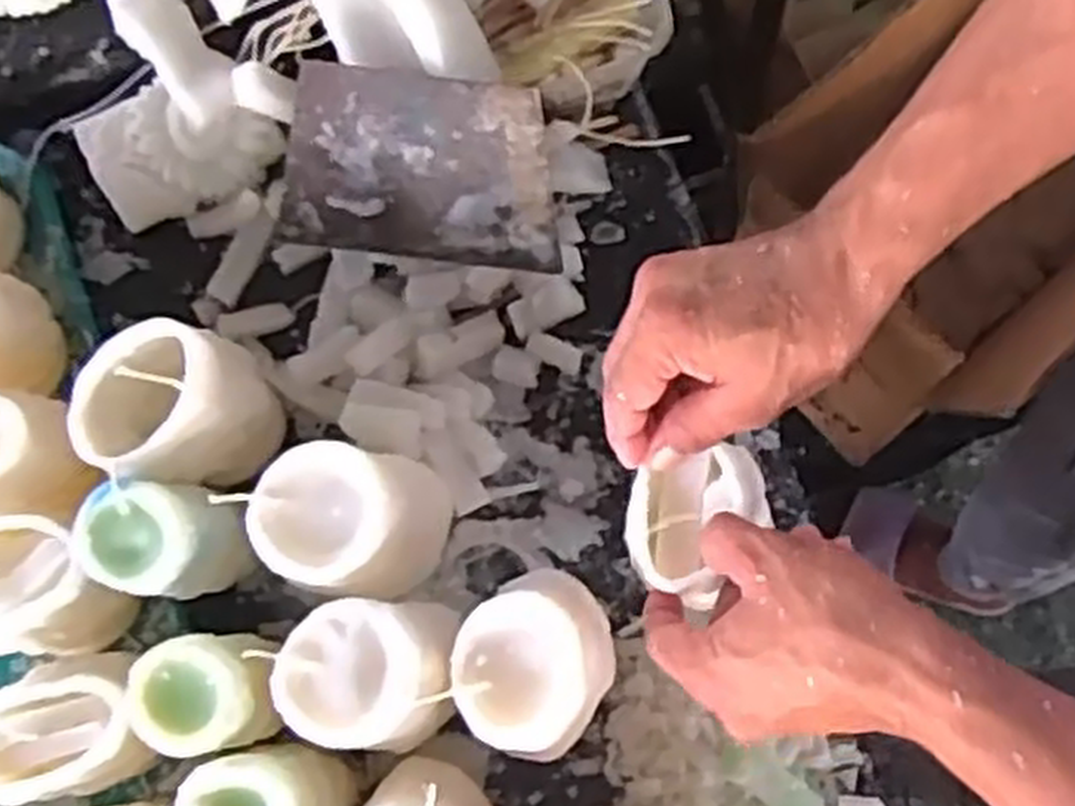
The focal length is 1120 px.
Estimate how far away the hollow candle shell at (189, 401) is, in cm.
55.0
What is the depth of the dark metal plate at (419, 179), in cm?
56.4
